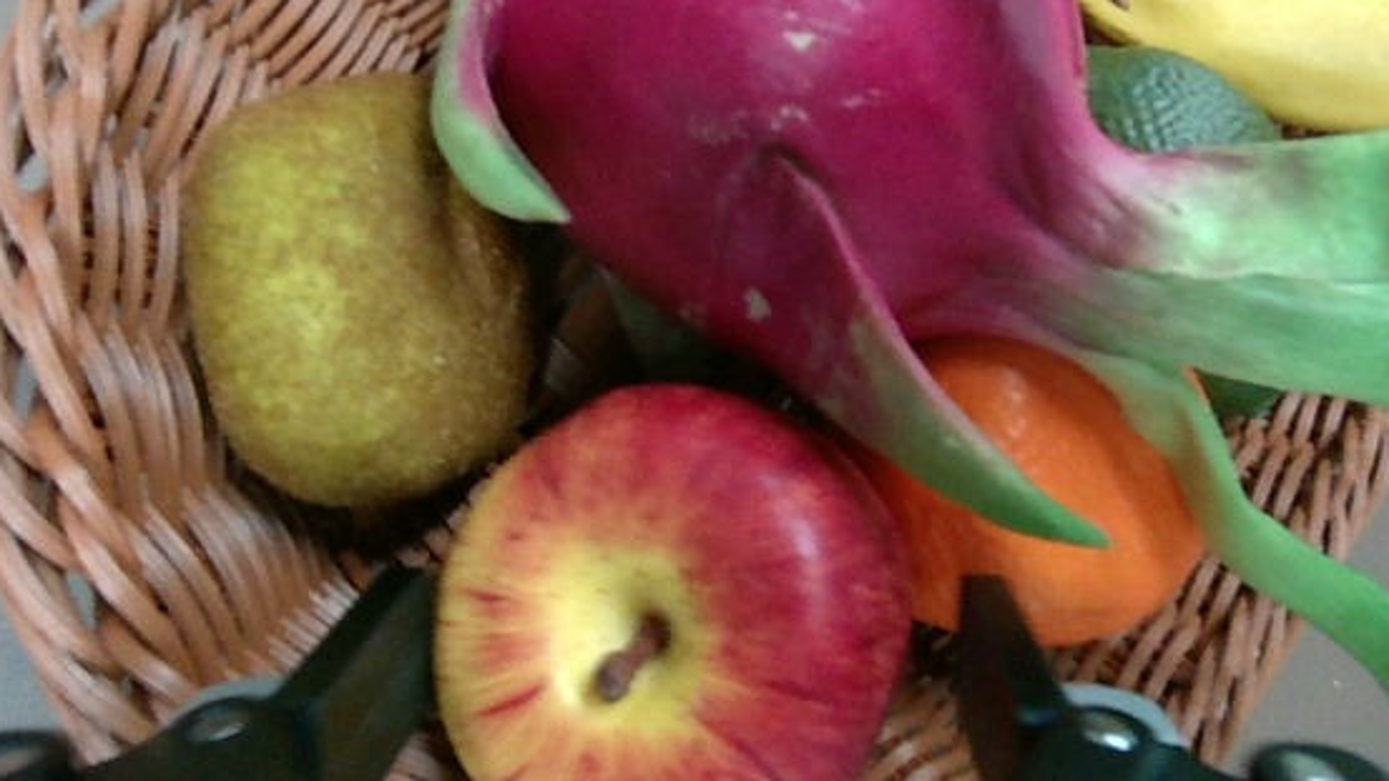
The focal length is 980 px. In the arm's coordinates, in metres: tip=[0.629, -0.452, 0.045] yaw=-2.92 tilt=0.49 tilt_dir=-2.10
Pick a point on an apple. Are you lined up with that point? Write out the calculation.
Apple: pixel (669, 646)
Spot straight below the gripper: (697, 637)
Offset right in the image ≈ -0.013 m
Offset up in the image ≈ 0.002 m
Image right, in the arm's axes = (cos(yaw), sin(yaw)) = (cos(-2.92), sin(-2.92)) = (-0.976, -0.220)
Image up, in the arm's axes = (-sin(yaw), cos(yaw)) = (0.220, -0.976)
Move = offset right × image right + offset up × image up = -0.013 × (-0.976, -0.220) + 0.002 × (0.220, -0.976) = (0.013, 0.001) m
Goal = tip + move = (0.629, -0.452) + (0.013, 0.001) = (0.642, -0.451) m
Distance to move = √(0.013² + 0.001²) = 0.013 m
Lined up (within 0.02 m)? 0.013 < 0.02, so yes
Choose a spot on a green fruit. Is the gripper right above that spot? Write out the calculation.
Green fruit: pixel (357, 290)
Spot straight below the gripper: (697, 637)
Offset right in the image ≈ -0.056 m
Offset up in the image ≈ 0.051 m
Image right, in the arm's axes = (cos(yaw), sin(yaw)) = (cos(-2.92), sin(-2.92)) = (-0.976, -0.220)
Image up, in the arm's axes = (-sin(yaw), cos(yaw)) = (0.220, -0.976)
Move = offset right × image right + offset up × image up = -0.056 × (-0.976, -0.220) + 0.051 × (0.220, -0.976) = (0.066, -0.037) m
Goal = tip + move = (0.629, -0.452) + (0.066, -0.037) = (0.695, -0.489) m
Distance to move = √(0.066² + (-0.037)²) = 0.076 m
Lined up (within 0.02 m)? 0.076 ≥ 0.02, so no
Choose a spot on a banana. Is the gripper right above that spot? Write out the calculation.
Banana: pixel (1340, 51)
Spot straight below the gripper: (697, 637)
Offset right in the image ≈ 0.147 m
Offset up in the image ≈ 0.121 m
Image right, in the arm's axes = (cos(yaw), sin(yaw)) = (cos(-2.92), sin(-2.92)) = (-0.976, -0.220)
Image up, in the arm's axes = (-sin(yaw), cos(yaw)) = (0.220, -0.976)
Move = offset right × image right + offset up × image up = 0.147 × (-0.976, -0.220) + 0.121 × (0.220, -0.976) = (-0.117, -0.150) m
Goal = tip + move = (0.629, -0.452) + (-0.117, -0.150) = (0.512, -0.602) m
Distance to move = √((-0.117)² + (-0.150)²) = 0.190 m
Lined up (within 0.02 m)? 0.190 ≥ 0.02, so no
